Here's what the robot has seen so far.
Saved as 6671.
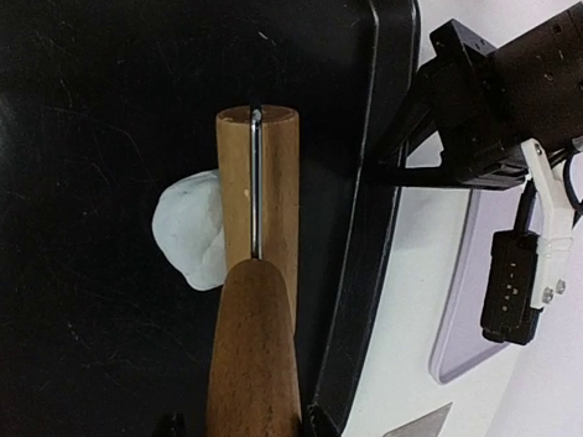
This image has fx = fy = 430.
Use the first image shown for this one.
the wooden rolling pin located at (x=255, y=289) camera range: 12.4 cm
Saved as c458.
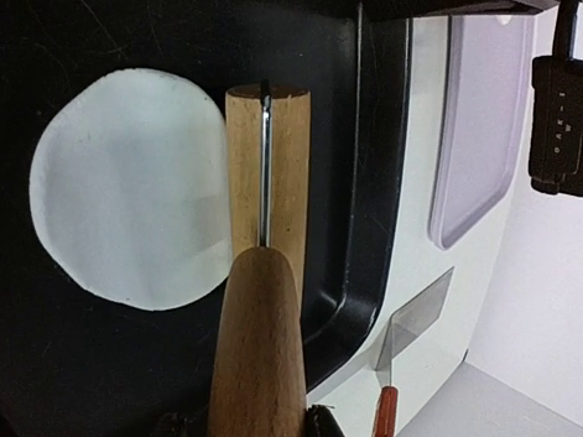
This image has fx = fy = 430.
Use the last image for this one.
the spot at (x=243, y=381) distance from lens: 9.0 cm
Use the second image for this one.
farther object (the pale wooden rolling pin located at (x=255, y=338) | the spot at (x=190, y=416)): the spot at (x=190, y=416)
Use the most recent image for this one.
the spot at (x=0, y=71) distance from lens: 9.7 cm
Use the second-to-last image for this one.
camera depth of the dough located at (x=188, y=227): 17.7 cm
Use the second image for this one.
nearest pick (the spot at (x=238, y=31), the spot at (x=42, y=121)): the spot at (x=42, y=121)
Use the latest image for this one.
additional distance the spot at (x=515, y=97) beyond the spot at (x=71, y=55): 32.5 cm
